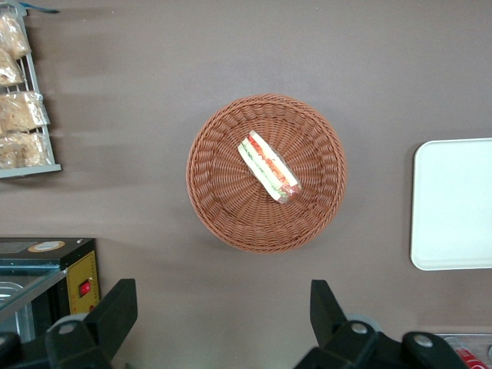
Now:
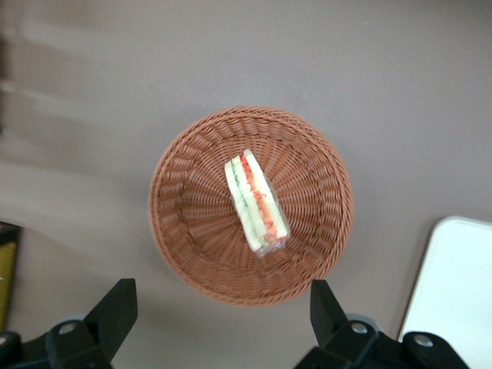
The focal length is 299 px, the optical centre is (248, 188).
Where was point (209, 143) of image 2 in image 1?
[221, 134]
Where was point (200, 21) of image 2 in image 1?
[189, 42]
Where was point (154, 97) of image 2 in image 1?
[169, 111]
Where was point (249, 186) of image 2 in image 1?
[260, 157]
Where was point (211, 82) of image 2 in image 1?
[210, 87]
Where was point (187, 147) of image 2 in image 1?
[206, 141]
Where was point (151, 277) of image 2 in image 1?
[203, 251]
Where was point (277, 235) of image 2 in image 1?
[291, 184]
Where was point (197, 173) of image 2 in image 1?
[218, 160]
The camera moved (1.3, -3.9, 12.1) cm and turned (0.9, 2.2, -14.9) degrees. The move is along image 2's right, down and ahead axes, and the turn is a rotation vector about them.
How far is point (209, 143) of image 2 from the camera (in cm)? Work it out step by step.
Match in image 1: (221, 134)
Lens distortion: small
Corrected for the turn = (221, 134) rotated by (-0.9, -2.2, 14.9) degrees = (224, 132)
Disparity in x = 224 − 209 = 15 px
Pixels from centre = 224 − 248 = -24 px
Depth = (focal length × move right − pixels from centre × move ahead) / disparity = (299 × 1.3 − (-24) × 12.1) / 15 = (388.7 − (-290.4)) / 15 = 679.1 / 15 = 45.3 cm
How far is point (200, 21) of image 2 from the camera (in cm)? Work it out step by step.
Match in image 1: (189, 42)
Lens distortion: small
Corrected for the turn = (189, 42) rotated by (-0.9, -2.2, 14.9) degrees = (217, 35)
Disparity in x = 217 − 200 = 17 px
Pixels from centre = 217 − 248 = -31 px
Depth = (focal length × move right − pixels from centre × move ahead) / disparity = (299 × 1.3 − (-31) × 12.1) / 17 = (388.7 − (-375.1)) / 17 = 763.8 / 17 = 44.9 cm
